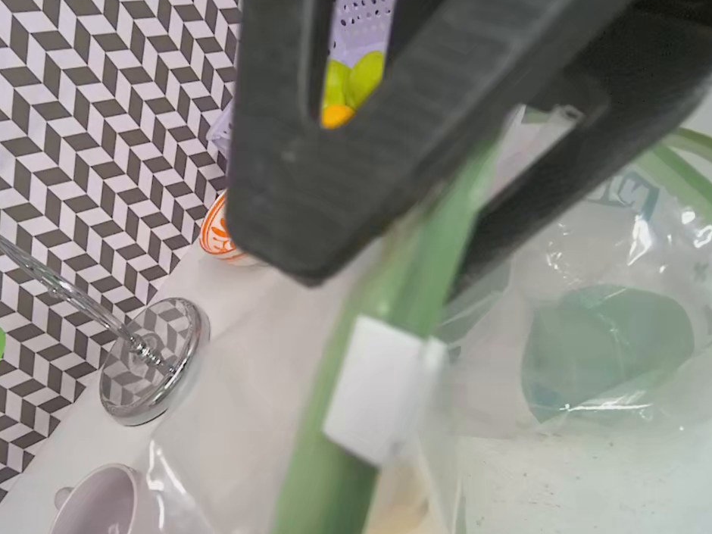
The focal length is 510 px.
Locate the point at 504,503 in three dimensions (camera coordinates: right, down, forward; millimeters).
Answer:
(82, 128, 298)

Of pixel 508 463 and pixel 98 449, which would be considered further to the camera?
pixel 98 449

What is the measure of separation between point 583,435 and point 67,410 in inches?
20.55

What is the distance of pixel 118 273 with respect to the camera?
0.599 meters

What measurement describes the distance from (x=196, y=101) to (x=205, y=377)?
359 millimetres

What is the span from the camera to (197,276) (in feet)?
1.892

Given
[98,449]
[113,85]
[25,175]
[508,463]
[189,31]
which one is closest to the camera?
[508,463]

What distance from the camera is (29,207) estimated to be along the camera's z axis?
20.42 inches

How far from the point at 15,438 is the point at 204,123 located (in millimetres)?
439

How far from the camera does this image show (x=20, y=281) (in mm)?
519

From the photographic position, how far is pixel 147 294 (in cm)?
63.0

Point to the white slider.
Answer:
[379,393]

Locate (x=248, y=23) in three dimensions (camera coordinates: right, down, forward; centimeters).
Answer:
(-1.7, -3.4, 7.9)

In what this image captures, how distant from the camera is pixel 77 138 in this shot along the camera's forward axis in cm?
54.8

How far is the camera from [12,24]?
0.489 metres

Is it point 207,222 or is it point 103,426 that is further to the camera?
point 207,222

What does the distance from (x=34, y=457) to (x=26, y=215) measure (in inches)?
10.25

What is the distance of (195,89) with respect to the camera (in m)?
0.645
